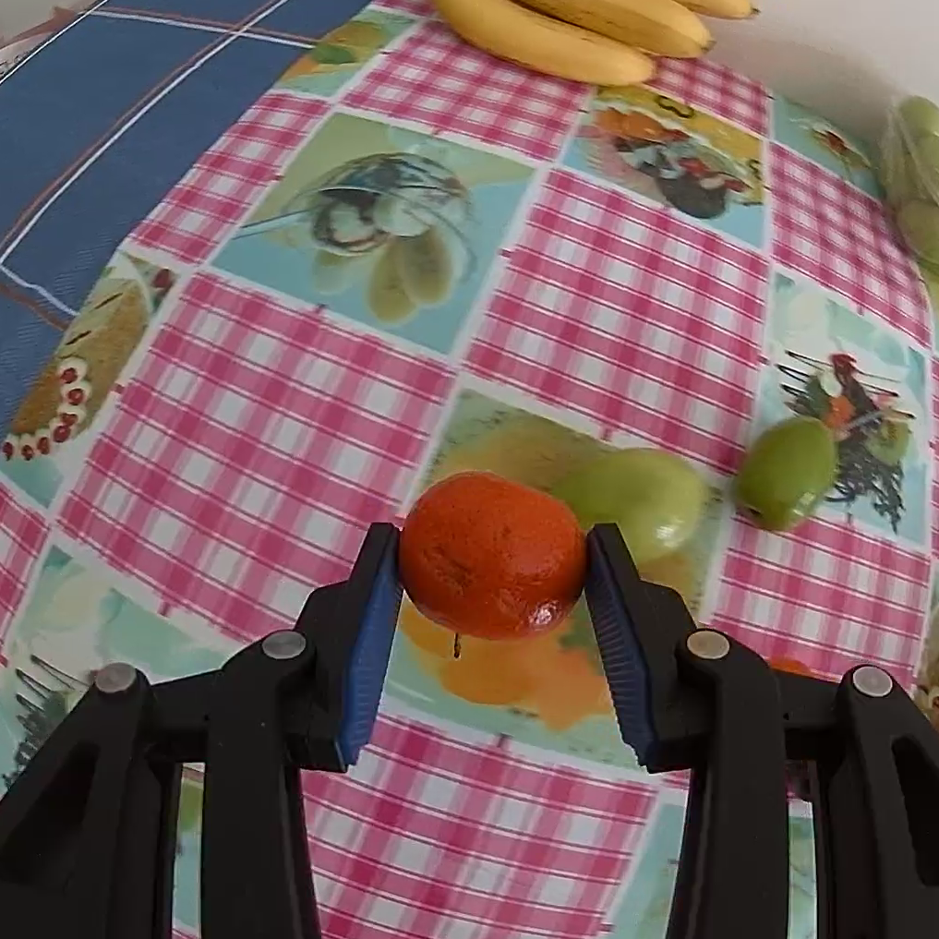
Operator: To have a horizontal scan of the image reach the orange seen at [493, 561] before the green fruit seen at [791, 462], should it begin at the right or left edge? Format: JSON
Robot: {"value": "left"}
Operator: In a mirrored, selfie-style preview of this shot, which way from the green fruit seen at [791, 462] is the orange seen at [493, 561]: left or right? Format: JSON
Robot: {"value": "right"}
Operator: If a ripple spread out evenly in all directions from the camera, which object would it pass second, the orange seen at [493, 561] or the green fruit seen at [791, 462]? Format: JSON
Robot: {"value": "the green fruit"}
